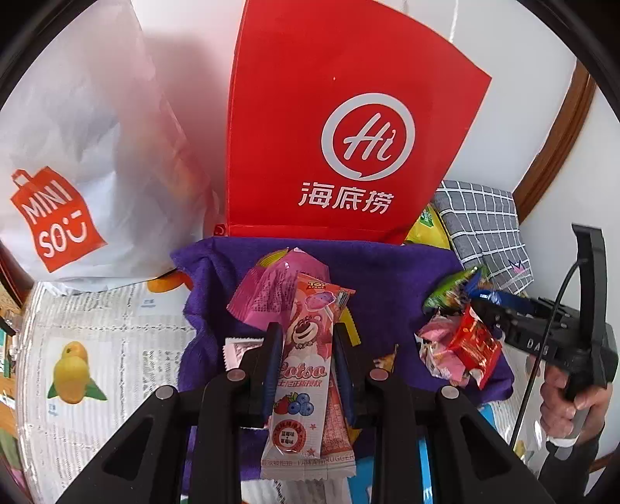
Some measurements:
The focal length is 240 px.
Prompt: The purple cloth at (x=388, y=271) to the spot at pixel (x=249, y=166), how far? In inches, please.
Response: 8.0

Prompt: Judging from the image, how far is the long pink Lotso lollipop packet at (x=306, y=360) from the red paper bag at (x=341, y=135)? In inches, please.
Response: 6.3

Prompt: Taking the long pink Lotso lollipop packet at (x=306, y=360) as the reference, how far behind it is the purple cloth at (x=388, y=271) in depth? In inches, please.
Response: 7.4

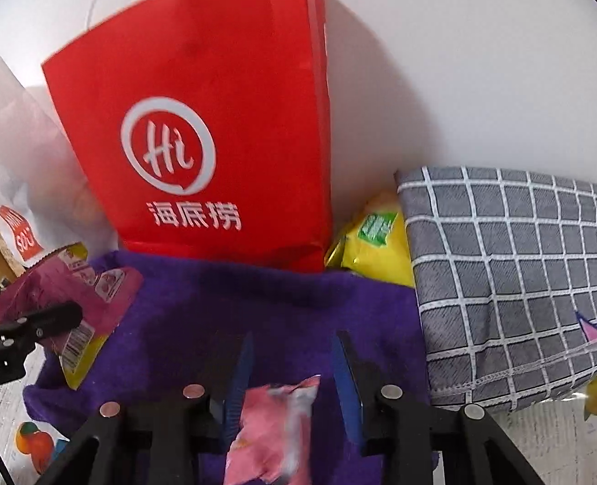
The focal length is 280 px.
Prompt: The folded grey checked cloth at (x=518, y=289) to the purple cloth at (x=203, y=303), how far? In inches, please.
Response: 12.1

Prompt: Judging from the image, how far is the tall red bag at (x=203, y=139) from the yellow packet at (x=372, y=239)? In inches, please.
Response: 6.5

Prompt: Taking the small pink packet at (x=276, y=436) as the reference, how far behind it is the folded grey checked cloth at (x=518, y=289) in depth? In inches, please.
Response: 2.6

